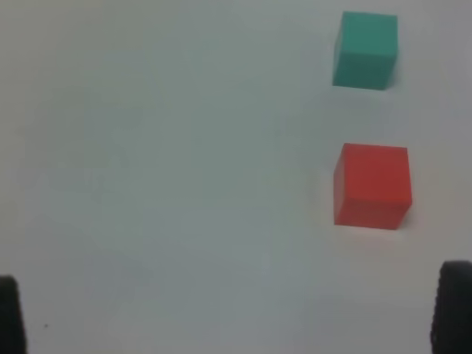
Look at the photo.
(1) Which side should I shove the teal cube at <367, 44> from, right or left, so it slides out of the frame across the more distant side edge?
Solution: right
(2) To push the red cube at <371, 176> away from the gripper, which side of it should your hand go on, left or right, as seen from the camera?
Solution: left
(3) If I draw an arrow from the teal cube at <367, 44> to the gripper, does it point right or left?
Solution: left
